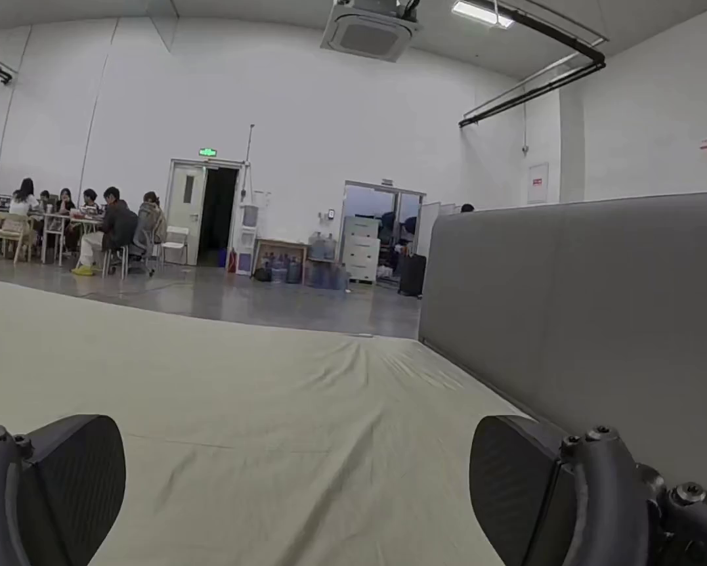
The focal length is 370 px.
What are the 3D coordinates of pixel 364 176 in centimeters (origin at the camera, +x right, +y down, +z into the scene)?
(25.6, -212.8, 734.8)

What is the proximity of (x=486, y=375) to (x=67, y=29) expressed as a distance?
983.3 centimetres

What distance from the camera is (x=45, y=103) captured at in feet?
17.882

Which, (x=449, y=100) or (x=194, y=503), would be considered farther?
(x=449, y=100)

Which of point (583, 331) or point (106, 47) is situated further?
point (106, 47)

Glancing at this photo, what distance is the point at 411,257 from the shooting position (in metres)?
7.095

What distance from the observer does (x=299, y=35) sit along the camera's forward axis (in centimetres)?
660.1

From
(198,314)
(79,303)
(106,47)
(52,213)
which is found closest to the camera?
(79,303)

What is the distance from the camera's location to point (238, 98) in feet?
21.438

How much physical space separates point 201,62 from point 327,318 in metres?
5.905

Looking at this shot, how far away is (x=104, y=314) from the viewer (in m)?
1.111

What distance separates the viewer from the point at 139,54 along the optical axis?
19.223 ft

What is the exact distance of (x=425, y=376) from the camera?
1.084m

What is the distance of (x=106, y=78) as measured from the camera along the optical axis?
5.752m

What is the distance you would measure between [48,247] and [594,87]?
35.868 feet

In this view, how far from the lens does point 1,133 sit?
17.161 ft

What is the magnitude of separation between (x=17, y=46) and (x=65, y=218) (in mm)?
5955

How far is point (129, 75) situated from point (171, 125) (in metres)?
1.548

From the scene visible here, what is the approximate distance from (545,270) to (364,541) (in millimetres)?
705

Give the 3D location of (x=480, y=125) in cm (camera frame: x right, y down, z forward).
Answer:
(300.8, -348.1, 777.2)

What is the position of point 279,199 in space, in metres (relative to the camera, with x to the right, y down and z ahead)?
(-1.425, -1.609, 7.007)

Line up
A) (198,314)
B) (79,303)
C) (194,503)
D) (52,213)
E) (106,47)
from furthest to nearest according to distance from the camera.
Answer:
(106,47), (52,213), (198,314), (79,303), (194,503)

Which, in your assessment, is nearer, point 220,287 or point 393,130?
point 220,287
